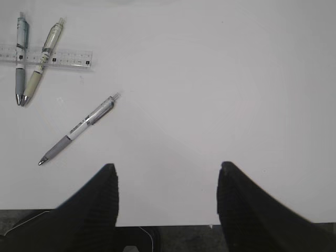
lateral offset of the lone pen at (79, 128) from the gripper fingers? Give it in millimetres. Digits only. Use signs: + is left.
121
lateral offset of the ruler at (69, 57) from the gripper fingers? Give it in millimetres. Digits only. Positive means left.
142
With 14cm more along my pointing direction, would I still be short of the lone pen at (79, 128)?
yes
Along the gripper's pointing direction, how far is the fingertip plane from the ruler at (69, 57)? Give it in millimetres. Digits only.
299
